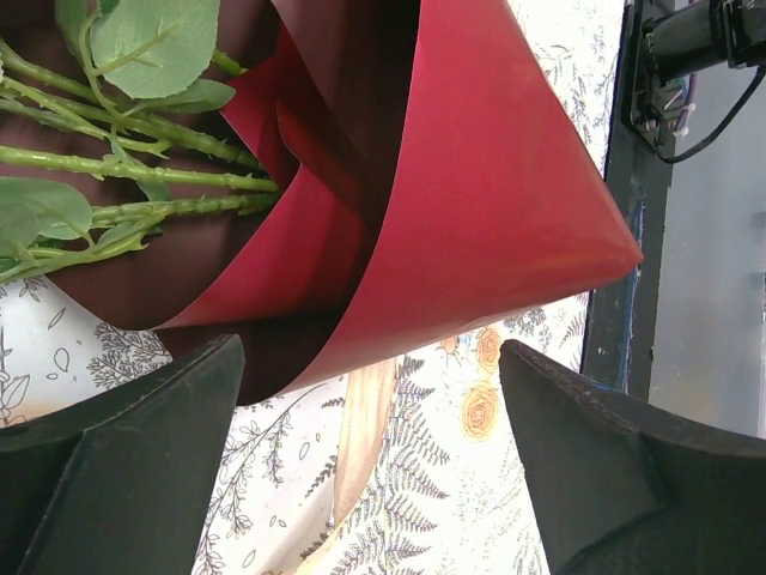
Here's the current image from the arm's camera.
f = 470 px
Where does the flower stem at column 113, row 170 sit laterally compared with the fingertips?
It comes to 0.083m to the left.
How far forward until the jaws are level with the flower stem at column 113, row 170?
0.044m or so.
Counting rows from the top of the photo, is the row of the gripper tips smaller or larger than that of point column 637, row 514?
The row number is smaller for the gripper tips.
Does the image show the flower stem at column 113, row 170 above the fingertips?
Yes.
